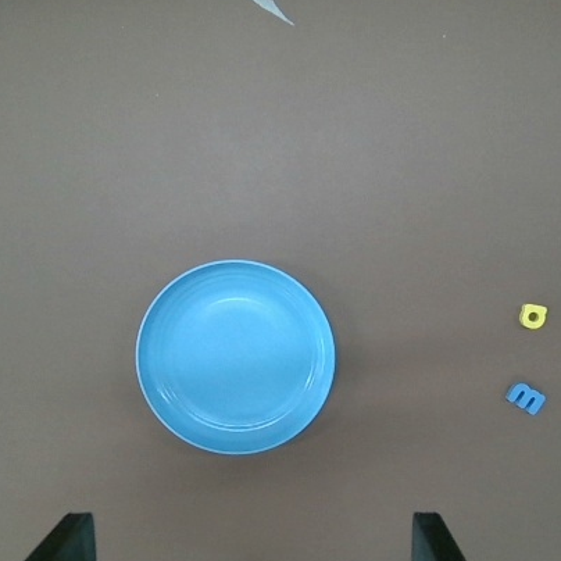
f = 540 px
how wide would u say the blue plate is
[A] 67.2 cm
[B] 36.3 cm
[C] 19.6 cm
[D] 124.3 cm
[C]
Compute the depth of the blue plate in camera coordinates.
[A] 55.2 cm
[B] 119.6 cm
[A]
